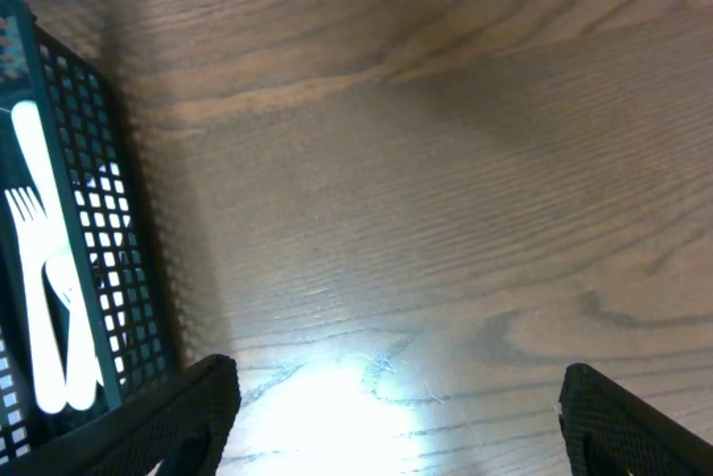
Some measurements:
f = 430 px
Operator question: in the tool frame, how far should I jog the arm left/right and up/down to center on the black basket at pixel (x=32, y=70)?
19.3cm left, then 5.7cm up

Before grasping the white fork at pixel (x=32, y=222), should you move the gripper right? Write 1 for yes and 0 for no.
0

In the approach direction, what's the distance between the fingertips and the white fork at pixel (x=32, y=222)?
20.0cm

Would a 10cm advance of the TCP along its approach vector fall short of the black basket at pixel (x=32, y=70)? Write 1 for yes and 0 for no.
1

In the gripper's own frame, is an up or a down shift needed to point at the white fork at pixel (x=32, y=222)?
down

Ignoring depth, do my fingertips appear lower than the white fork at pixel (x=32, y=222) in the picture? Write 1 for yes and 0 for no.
1

